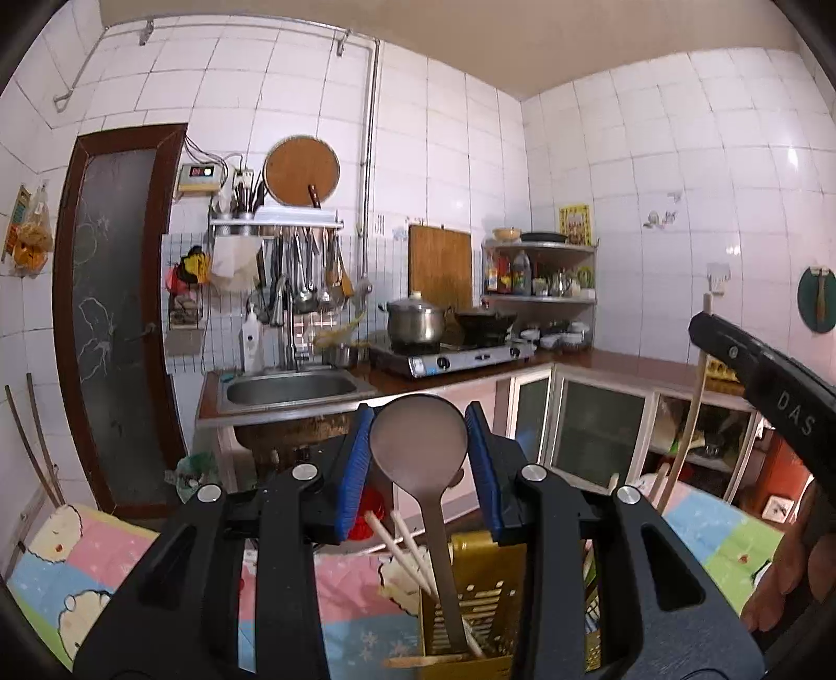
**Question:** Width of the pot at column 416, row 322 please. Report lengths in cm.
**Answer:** The pot at column 416, row 322: about 24.6cm.

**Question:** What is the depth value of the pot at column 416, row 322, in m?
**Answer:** Somewhere near 1.277m.

